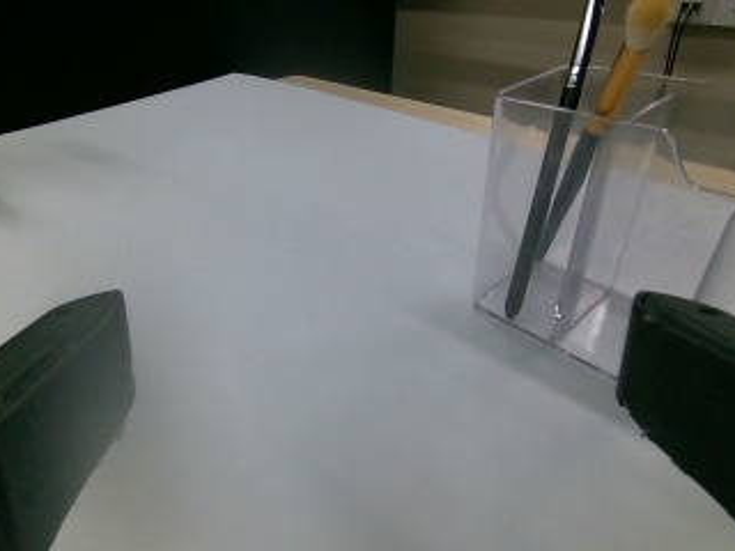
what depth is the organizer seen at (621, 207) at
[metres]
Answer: I'd estimate 0.173 m.
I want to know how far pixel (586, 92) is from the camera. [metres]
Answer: 0.218 m.
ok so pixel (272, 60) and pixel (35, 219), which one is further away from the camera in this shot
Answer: Pixel (272, 60) is the more distant one.
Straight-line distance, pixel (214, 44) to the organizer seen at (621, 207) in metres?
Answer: They're about 0.938 m apart.
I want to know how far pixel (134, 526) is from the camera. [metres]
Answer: 0.156 m, roughly.
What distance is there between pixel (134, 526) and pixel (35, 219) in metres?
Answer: 0.268 m
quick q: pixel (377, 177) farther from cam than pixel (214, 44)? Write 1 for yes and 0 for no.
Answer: 0
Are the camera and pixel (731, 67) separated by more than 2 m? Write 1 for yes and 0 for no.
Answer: 0
